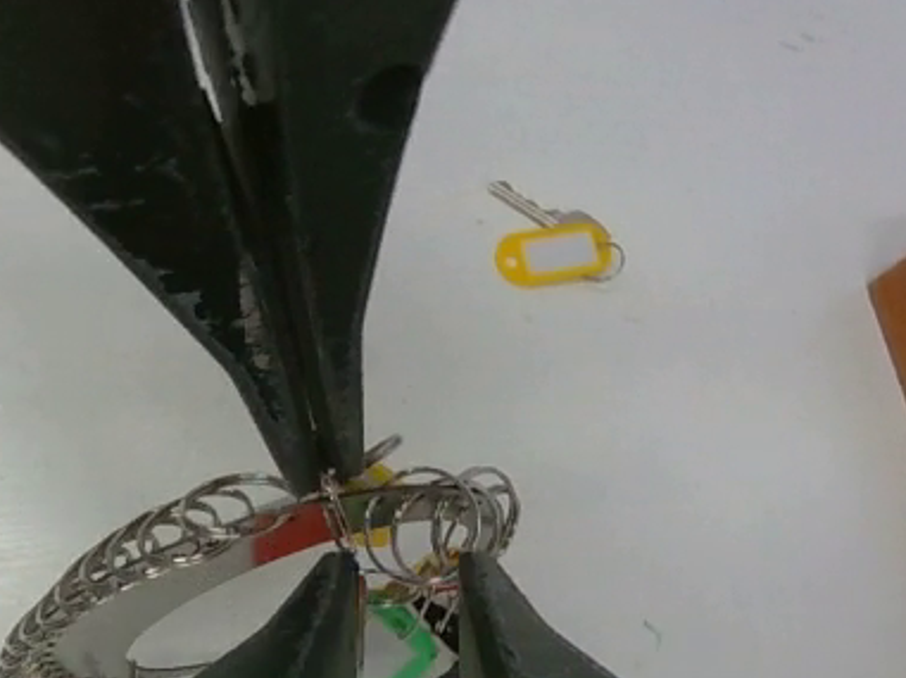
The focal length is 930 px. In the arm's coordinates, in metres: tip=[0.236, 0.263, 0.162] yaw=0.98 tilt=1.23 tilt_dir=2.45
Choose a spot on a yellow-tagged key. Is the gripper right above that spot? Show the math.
Yellow-tagged key: at (552, 253)
Going straight down, the gripper lands at: (388, 585)
Error right in the image ≈ 0.099 m
Error up in the image ≈ 0.161 m
Image right, in the arm's axes = (cos(yaw), sin(yaw)) = (cos(0.98), sin(0.98)) = (0.557, 0.830)
Image up, in the arm's axes = (-sin(yaw), cos(yaw)) = (-0.830, 0.557)
Move = error right × image right + error up × image up = 0.099 × (0.557, 0.830) + 0.161 × (-0.830, 0.557) = (-0.078, 0.172) m
Goal = tip + move = (0.236, 0.263) + (-0.078, 0.172) = (0.158, 0.435) m
Distance to move = √((-0.078)² + 0.172²) = 0.189 m
Lined up (within 0.02 m)? 0.189 ≥ 0.02, so no
